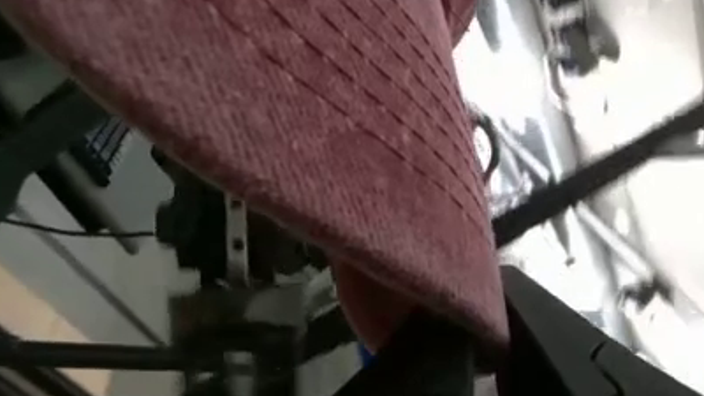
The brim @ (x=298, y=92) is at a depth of 78 mm.
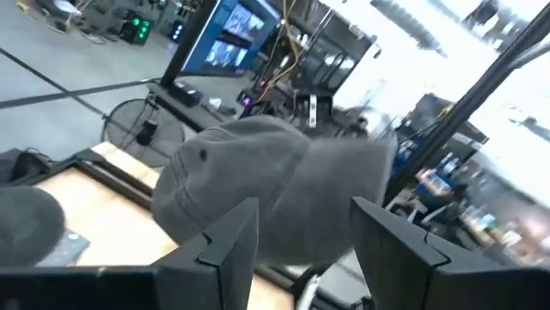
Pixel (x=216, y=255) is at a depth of 63 mm.
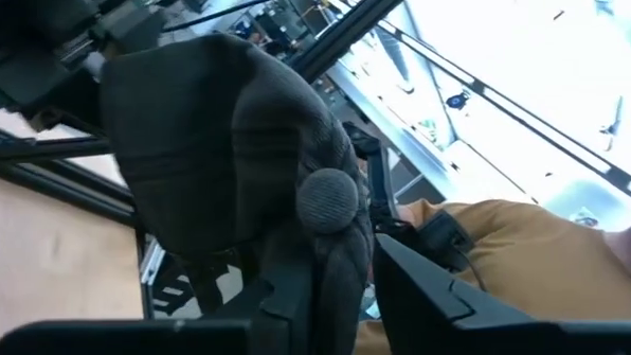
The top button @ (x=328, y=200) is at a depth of 94 mm.
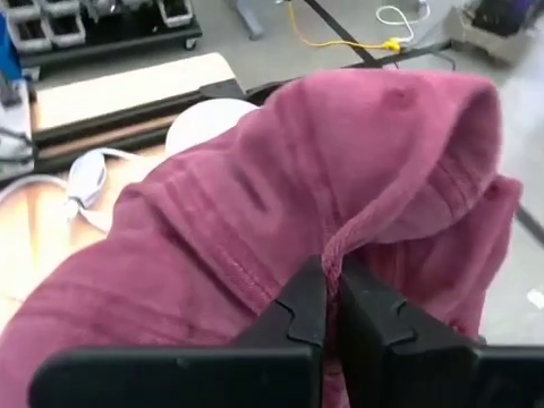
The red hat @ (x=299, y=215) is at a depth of 128 mm.
